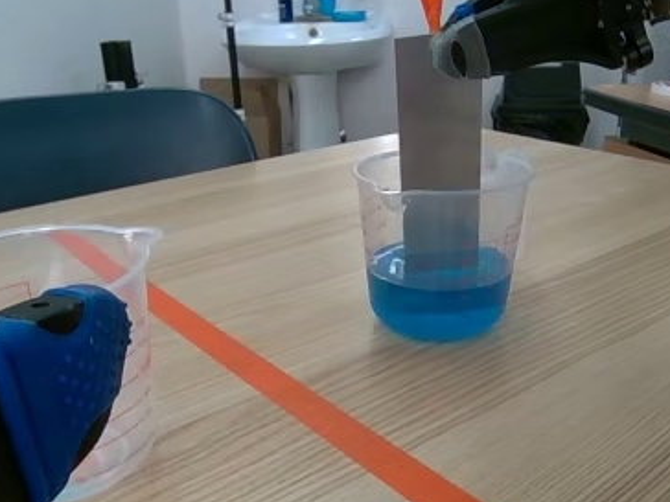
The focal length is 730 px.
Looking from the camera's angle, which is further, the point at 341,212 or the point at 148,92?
the point at 148,92

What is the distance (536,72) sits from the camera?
257.0cm

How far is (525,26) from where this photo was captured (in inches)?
13.28

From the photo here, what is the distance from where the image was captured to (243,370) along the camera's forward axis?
36.4 cm

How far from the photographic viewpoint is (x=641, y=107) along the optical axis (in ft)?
3.23

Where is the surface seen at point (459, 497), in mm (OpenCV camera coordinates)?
(47, 94, 267)

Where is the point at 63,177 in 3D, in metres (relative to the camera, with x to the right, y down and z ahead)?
(-0.267, -0.071, 0.727)

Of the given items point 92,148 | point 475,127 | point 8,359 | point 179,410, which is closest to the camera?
point 8,359

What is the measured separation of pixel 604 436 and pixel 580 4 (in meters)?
0.19

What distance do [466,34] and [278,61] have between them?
2177 mm

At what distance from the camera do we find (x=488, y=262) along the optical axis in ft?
1.21

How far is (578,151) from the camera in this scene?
2.631ft

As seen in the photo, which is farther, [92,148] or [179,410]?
[92,148]

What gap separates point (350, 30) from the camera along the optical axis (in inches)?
99.93

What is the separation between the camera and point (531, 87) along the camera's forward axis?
254.7 centimetres

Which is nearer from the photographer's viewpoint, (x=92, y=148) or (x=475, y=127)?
(x=475, y=127)

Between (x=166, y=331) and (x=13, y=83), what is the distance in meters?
2.08

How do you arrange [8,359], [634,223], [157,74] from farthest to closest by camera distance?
[157,74], [634,223], [8,359]

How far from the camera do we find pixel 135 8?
2563 millimetres

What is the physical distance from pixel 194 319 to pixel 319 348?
0.08 m

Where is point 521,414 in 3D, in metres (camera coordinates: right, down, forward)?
(0.085, 0.074, 0.320)

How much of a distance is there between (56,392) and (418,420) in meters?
0.24

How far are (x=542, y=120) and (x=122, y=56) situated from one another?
1.39 metres
